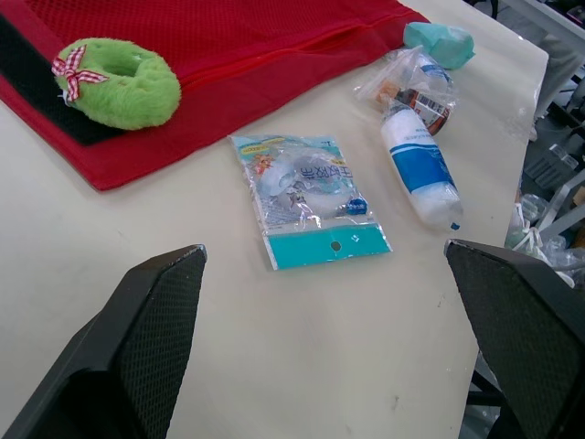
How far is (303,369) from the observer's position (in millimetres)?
157

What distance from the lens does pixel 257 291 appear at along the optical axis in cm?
17.2

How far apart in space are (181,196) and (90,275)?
5.9cm

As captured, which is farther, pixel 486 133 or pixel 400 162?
pixel 486 133

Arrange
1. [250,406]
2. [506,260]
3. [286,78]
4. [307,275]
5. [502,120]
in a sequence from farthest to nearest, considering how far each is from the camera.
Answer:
[502,120] → [286,78] → [307,275] → [250,406] → [506,260]

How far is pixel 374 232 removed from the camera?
215 mm

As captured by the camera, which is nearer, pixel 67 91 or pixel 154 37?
pixel 67 91

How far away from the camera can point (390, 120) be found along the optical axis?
10.12 inches

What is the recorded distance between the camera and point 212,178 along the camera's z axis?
0.667 ft

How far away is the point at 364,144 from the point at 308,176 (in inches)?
2.96

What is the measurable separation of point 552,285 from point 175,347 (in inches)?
3.01

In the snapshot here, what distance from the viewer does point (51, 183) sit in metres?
0.164

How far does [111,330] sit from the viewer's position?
60mm

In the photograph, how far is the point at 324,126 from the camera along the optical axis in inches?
10.61

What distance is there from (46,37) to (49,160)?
3.40 inches

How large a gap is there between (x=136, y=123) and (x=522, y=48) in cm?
64.9

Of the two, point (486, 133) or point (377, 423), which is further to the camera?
point (486, 133)

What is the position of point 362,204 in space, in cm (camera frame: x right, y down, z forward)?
(4.2, -0.9, 22.1)

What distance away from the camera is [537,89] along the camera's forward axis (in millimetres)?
485

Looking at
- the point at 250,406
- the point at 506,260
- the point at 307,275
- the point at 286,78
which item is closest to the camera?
the point at 506,260

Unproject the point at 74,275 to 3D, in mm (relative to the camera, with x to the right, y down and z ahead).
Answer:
(-89, 23, 145)

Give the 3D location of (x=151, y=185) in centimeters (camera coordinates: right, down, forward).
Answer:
(-7.3, -1.8, 18.5)

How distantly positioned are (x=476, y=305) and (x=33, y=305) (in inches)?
5.93
